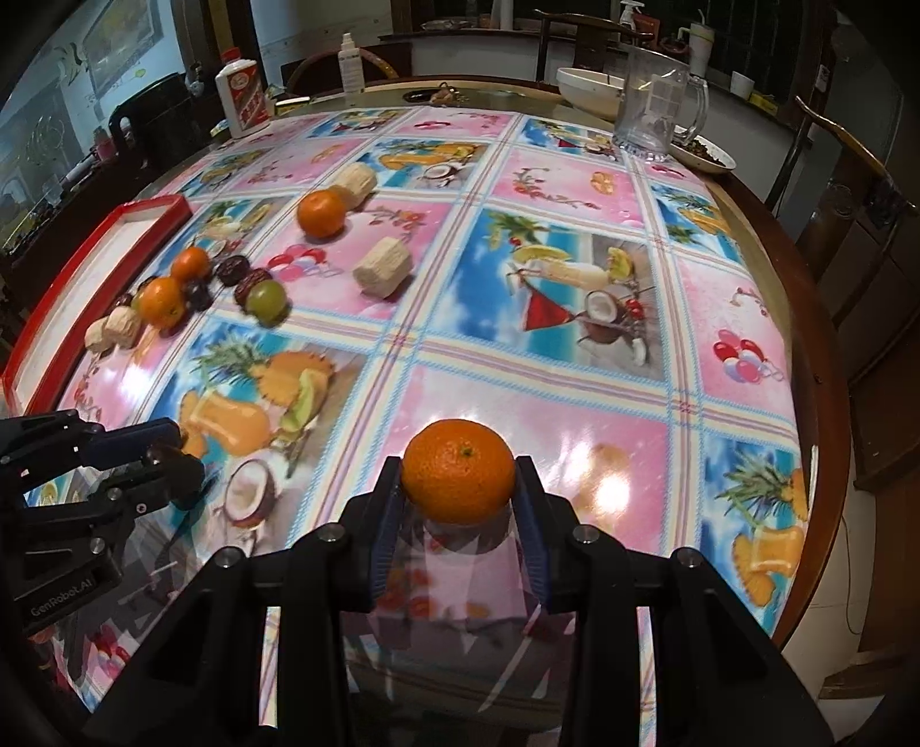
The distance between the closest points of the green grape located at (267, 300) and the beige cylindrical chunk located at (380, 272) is 4.2 cm.
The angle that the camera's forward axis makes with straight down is 32°.
